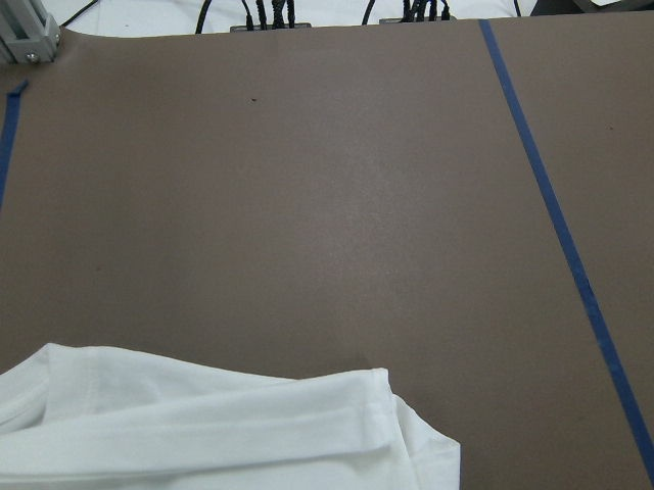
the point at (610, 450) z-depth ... 0.279m
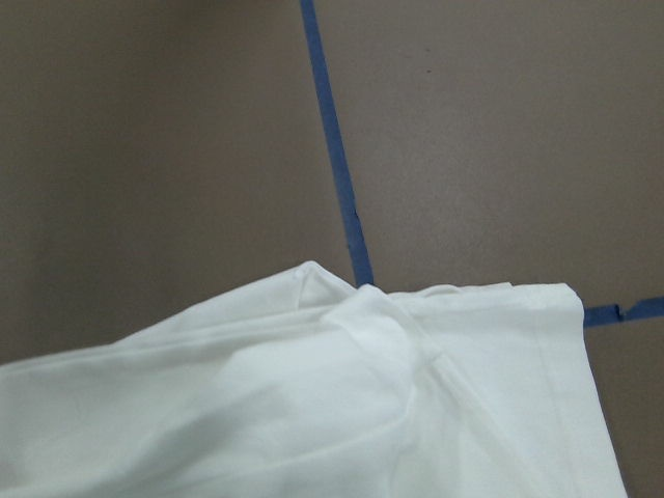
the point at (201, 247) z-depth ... 0.255m
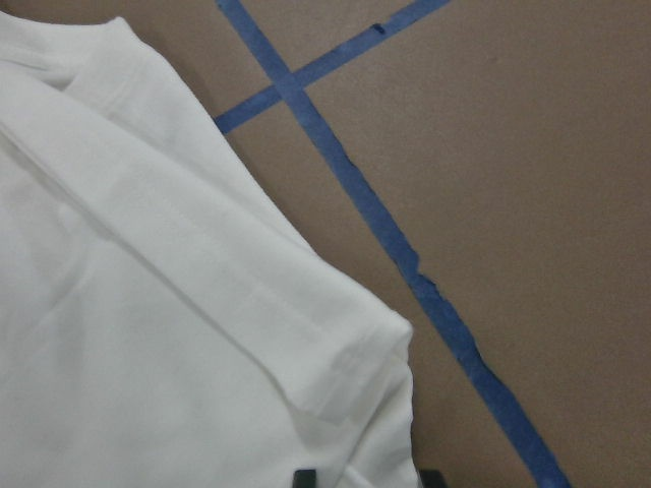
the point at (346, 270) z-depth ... 0.174m
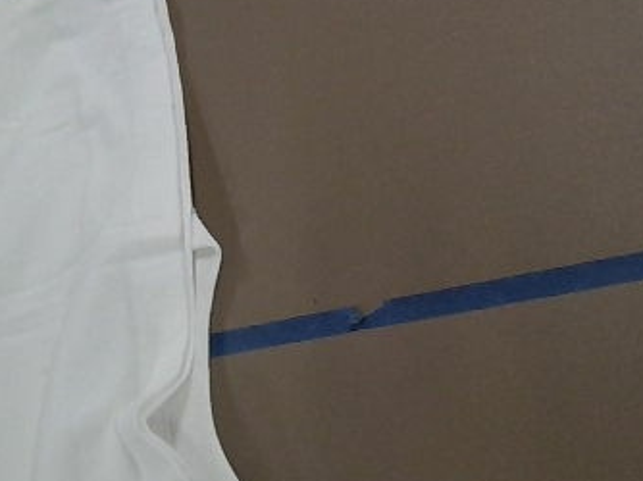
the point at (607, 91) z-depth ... 0.317m
